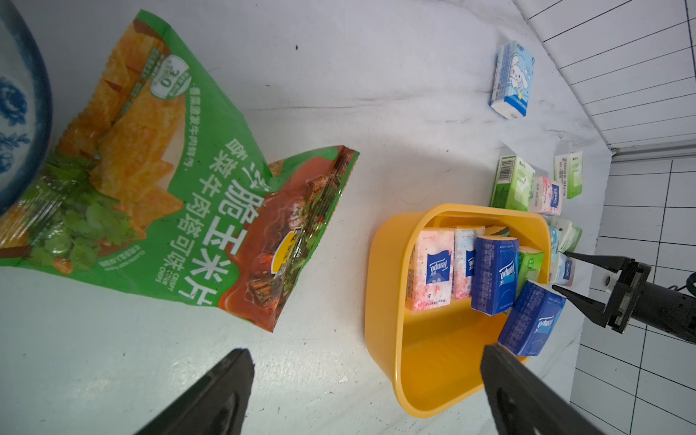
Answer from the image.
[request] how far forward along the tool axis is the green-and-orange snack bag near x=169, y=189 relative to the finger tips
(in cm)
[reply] About 4 cm along the axis.
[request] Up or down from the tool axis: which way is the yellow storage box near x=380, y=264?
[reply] Shift down.
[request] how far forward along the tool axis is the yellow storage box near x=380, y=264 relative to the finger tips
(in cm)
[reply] About 10 cm along the axis.
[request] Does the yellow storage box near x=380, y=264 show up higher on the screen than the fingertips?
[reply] Yes.
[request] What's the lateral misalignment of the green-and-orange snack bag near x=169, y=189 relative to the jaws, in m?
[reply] Best guess: 0.09 m left.
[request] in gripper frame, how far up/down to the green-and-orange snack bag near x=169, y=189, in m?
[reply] You'd move 0.05 m up.
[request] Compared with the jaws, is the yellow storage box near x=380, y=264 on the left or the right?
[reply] Easy: right.
